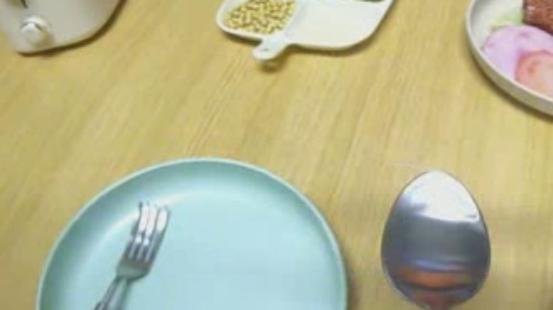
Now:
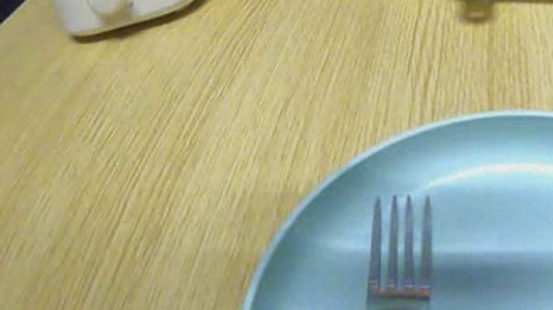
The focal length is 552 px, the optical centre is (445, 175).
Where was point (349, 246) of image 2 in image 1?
[119, 231]
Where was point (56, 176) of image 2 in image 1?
out of view
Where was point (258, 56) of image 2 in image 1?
[121, 87]
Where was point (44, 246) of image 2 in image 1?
out of view
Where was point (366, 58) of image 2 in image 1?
[183, 96]
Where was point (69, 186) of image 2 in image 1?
out of view
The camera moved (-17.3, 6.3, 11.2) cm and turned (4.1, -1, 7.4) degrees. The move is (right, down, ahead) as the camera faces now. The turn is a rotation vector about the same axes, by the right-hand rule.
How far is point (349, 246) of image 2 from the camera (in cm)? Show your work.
In image 1: (119, 231)
Lens distortion: too large to triangulate
Depth by eye ≈ 21.6 cm
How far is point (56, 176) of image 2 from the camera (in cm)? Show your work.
In image 1: out of view, so can't triangulate
Depth by eye ≈ 25.6 cm
